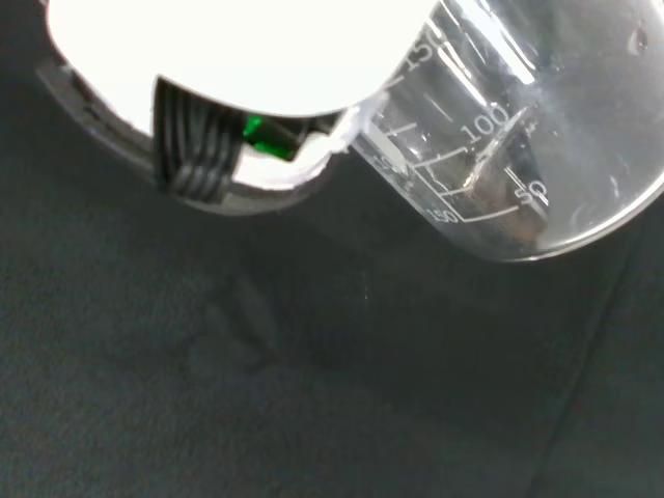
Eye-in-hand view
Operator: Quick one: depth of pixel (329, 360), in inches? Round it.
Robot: 12
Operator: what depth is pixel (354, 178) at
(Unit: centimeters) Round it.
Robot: 30
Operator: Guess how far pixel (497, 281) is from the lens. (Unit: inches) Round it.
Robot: 14
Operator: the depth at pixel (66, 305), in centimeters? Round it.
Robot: 25
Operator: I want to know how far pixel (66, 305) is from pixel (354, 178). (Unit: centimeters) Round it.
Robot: 14
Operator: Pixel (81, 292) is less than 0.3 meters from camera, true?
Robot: Yes.
